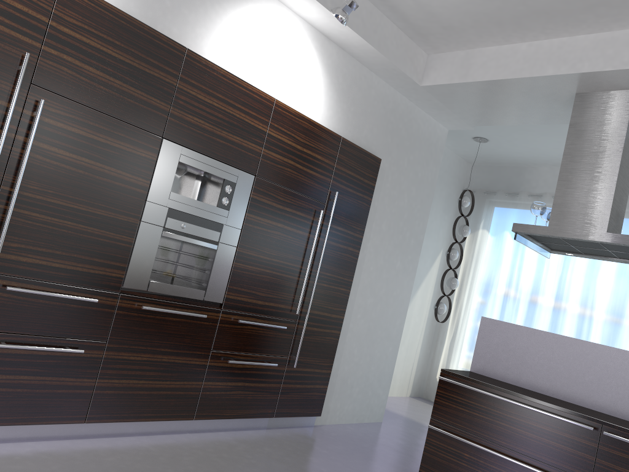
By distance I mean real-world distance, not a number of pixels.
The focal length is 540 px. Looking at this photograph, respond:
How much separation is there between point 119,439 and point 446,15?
384cm

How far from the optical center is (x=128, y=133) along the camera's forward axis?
3247mm

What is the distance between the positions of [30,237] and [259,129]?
1.72m

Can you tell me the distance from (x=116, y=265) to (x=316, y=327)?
1.94 meters

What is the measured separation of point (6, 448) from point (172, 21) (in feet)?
8.70

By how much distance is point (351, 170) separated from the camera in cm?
476

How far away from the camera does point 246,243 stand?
4.00 m

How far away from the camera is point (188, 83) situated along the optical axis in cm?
350

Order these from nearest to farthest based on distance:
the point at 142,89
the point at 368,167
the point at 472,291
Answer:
the point at 142,89, the point at 368,167, the point at 472,291

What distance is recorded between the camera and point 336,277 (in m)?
4.78

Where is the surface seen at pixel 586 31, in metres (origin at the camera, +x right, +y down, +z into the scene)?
(2.00, -1.50, 4.00)

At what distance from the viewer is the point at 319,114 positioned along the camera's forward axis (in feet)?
14.7

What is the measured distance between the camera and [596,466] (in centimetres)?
322

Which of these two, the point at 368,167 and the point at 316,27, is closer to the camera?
the point at 316,27

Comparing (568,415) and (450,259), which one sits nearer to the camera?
(568,415)

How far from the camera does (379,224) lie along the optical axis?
5.25m

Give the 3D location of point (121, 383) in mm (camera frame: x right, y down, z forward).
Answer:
(-1205, 921, 3410)

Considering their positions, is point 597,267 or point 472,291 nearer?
point 597,267

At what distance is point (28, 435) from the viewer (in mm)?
3086

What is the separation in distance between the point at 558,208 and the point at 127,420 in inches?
137

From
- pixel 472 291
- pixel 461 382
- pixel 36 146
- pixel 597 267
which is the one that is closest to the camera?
pixel 36 146

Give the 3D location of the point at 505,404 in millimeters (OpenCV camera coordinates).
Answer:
(1276, 1124, 3646)

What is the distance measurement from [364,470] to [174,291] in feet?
6.27
